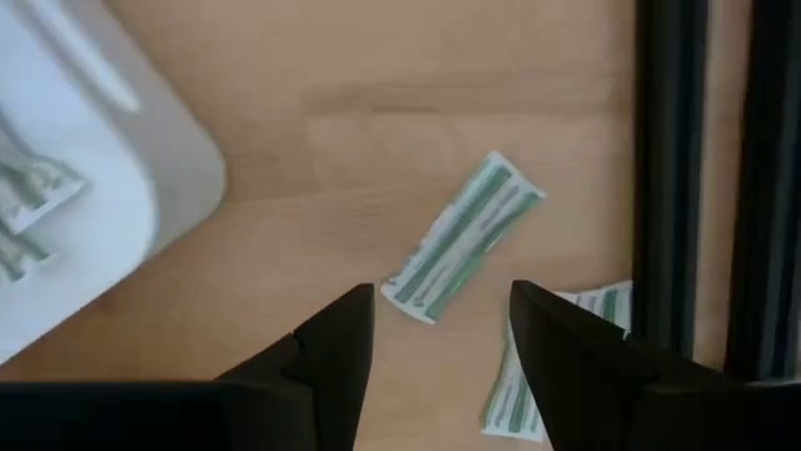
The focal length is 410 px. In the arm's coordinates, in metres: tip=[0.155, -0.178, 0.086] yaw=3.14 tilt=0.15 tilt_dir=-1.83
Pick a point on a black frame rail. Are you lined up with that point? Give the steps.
Black frame rail: pixel (671, 163)
Spot straight below the gripper: (416, 226)
Offset right in the image ~ 0.115 m
Offset up in the image ~ 0.032 m
Image right, in the arm's axes = (cos(yaw), sin(yaw)) = (cos(3.14), sin(3.14)) = (-1.000, 0.002)
Image up, in the arm's axes = (-sin(yaw), cos(yaw)) = (-0.002, -1.000)
Move = offset right * image right + offset up * image up = 0.115 * (-1.000, 0.002) + 0.032 * (-0.002, -1.000) = (-0.115, -0.032) m
New position = tip + move = (0.155, -0.178) + (-0.115, -0.032) = (0.040, -0.210) m
Length of the move = sqrt((-0.115)**2 + (-0.032)**2) = 0.119 m
Lined up (within 0.02 m)? 0.119 >= 0.02, so no
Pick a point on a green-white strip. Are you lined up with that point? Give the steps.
Green-white strip: pixel (463, 238)
Spot straight below the gripper: (416, 226)
Offset right in the image ~ 0.023 m
Offset up in the image ~ -0.006 m
Image right, in the arm's axes = (cos(yaw), sin(yaw)) = (cos(3.14), sin(3.14)) = (-1.000, 0.002)
Image up, in the arm's axes = (-sin(yaw), cos(yaw)) = (-0.002, -1.000)
Move = offset right * image right + offset up * image up = 0.023 * (-1.000, 0.002) + (-0.006) * (-0.002, -1.000) = (-0.023, 0.006) m
New position = tip + move = (0.155, -0.178) + (-0.023, 0.006) = (0.132, -0.172) m
Length of the move = sqrt((-0.023)**2 + 0.006**2) = 0.024 m
Lined up (within 0.02 m)? 0.024 >= 0.02, so no
